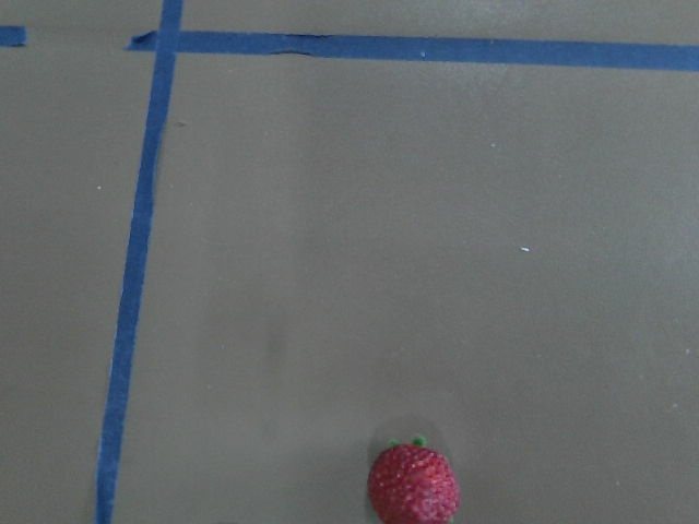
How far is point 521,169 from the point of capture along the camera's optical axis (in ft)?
0.658

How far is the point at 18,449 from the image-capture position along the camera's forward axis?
221mm

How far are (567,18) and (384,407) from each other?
0.566ft

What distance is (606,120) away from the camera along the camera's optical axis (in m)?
0.198

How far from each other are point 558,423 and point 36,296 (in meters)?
0.227

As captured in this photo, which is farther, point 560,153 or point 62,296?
point 62,296

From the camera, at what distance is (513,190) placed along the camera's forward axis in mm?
200

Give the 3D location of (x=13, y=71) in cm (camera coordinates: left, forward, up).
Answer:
(15.9, 23.6, 8.9)

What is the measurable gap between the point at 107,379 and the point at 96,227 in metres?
0.067

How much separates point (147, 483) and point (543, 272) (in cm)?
18.4

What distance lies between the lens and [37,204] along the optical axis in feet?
0.751

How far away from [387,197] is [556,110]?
2.95 inches

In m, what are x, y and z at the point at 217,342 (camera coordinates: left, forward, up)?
(0.056, 0.212, -0.034)

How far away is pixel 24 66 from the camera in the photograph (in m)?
0.236

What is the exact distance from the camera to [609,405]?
0.621 feet

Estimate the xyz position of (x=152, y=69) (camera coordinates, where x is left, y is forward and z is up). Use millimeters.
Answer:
(89, 226, 86)

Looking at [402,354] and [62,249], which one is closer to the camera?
[402,354]

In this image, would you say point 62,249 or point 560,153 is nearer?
point 560,153

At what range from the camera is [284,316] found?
0.686 ft

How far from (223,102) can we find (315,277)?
0.087 meters

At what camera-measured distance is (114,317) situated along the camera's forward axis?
0.720 ft
